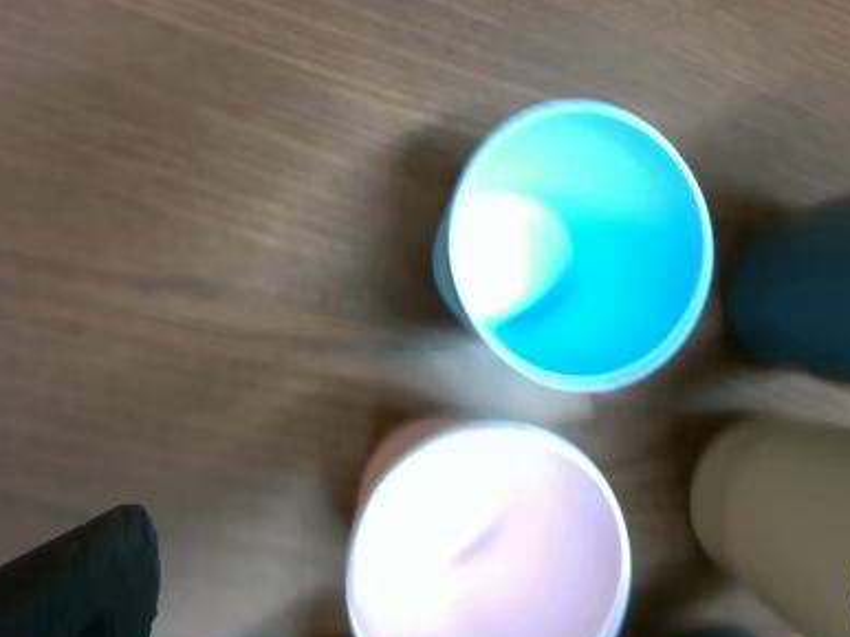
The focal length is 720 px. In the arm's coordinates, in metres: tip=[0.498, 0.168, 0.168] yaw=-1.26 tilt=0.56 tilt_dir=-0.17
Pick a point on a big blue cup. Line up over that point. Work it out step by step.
Big blue cup: pixel (575, 155)
Going straight down, the gripper lands at: (376, 396)
Offset right in the picture ~ 0.054 m
Offset up in the picture ~ 0.079 m
Picture right, in the arm's axes = (cos(yaw), sin(yaw)) = (cos(-1.26), sin(-1.26)) = (0.306, -0.952)
Picture up, in the arm's axes = (-sin(yaw), cos(yaw)) = (0.952, 0.306)
Move = offset right * picture right + offset up * picture up = 0.054 * (0.306, -0.952) + 0.079 * (0.952, 0.306) = (0.092, -0.027) m
Goal = tip + move = (0.498, 0.168) + (0.092, -0.027) = (0.590, 0.141) m
Distance to move = sqrt(0.092**2 + (-0.027)**2) = 0.096 m
Lined up already (within 0.02 m)? 0.096 >= 0.02, so no
